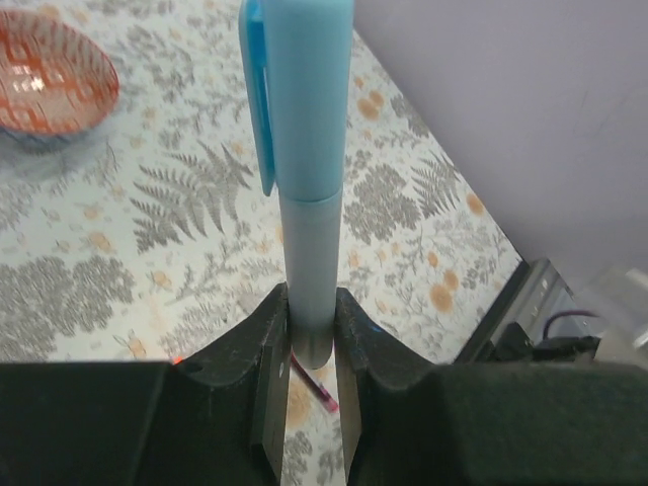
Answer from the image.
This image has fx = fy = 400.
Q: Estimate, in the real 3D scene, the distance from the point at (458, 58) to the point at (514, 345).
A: Roughly 45.8 centimetres in a straight line.
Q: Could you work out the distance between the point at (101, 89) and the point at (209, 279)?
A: 19.4 centimetres
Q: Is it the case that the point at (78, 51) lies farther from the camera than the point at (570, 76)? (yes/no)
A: No
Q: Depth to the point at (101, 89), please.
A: I'd say 34.9 centimetres.
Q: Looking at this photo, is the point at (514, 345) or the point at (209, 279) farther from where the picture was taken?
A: It would be the point at (514, 345).
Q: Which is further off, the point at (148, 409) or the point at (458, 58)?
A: The point at (458, 58) is more distant.
